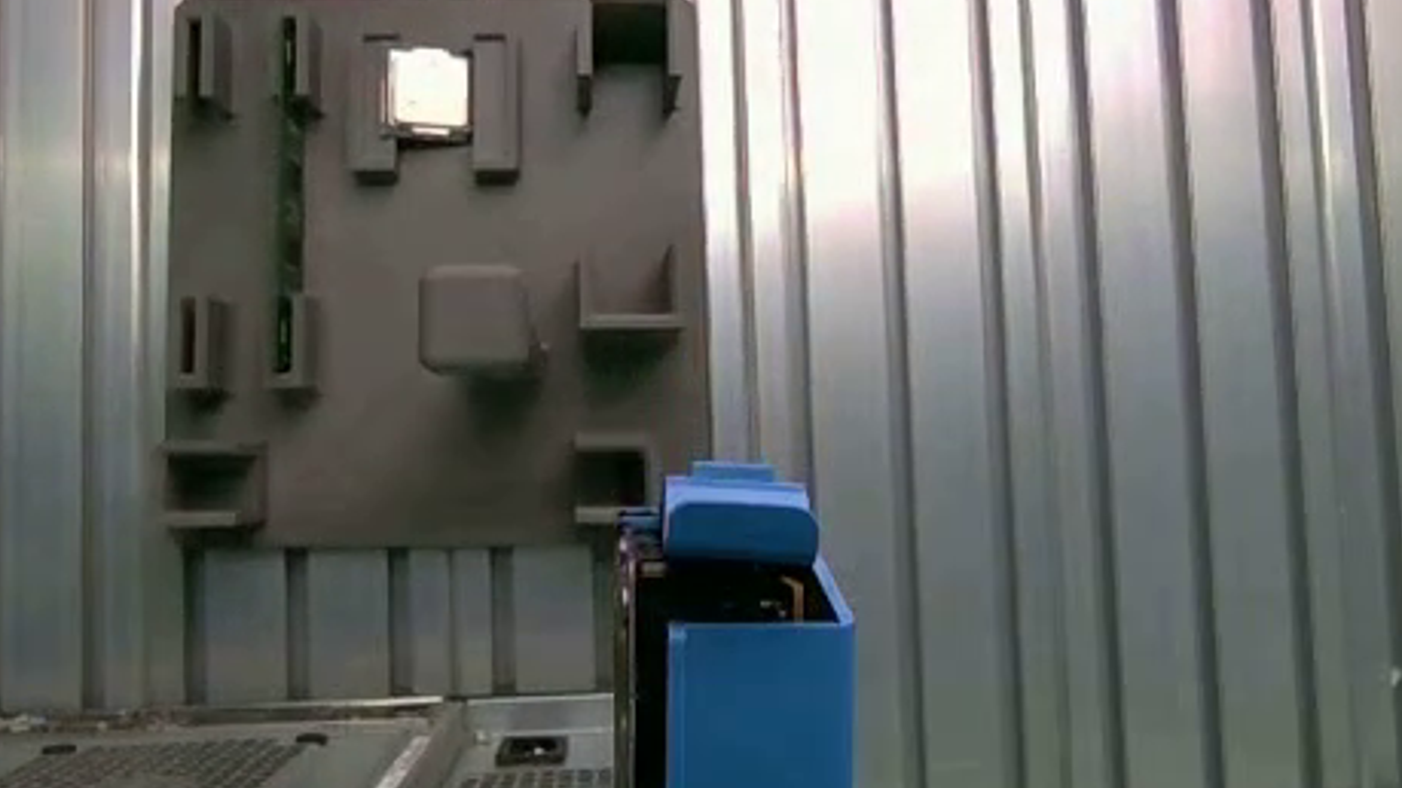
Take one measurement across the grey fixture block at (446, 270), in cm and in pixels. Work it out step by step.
Actual size ≈ 20.5 cm
Edge pixels: (172, 275), (704, 266)
Size in the image = √((704 − 172)² + (275 − 266)²) = 532 px
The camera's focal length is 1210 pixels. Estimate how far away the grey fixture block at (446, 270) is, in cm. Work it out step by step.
Distance from the camera = focal length × actual size / size in the image = 1210 × 20.5 / 532 = 46.6 cm
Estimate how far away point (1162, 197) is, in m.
0.487
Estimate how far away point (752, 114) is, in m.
0.484
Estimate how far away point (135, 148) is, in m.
0.473
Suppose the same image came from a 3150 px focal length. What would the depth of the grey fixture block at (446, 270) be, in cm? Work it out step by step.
Distance from the camera = focal length × actual size / size in the image = 3150 × 20.5 / 532 = 121.4 cm
